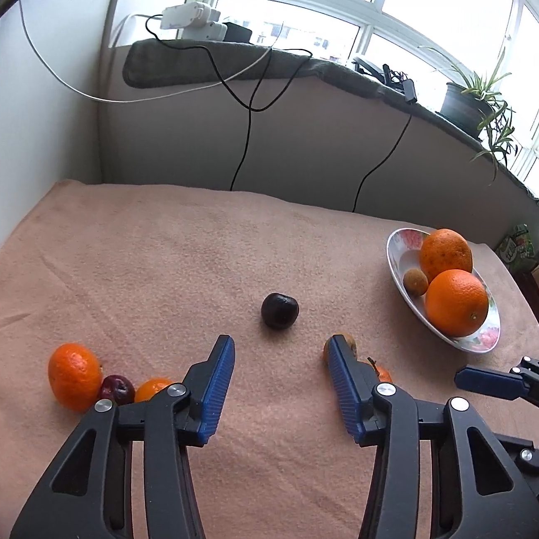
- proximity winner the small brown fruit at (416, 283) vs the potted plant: the small brown fruit
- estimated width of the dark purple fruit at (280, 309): 3 cm
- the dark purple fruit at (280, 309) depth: 18 cm
